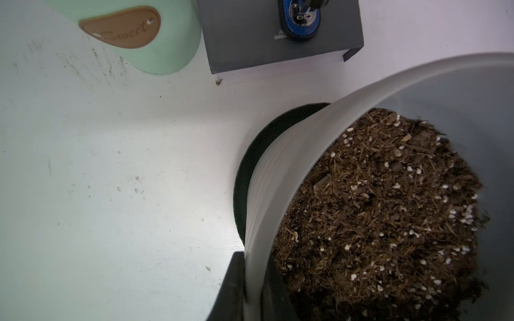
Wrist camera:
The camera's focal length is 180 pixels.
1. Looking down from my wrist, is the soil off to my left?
no
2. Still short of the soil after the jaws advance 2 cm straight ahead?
yes
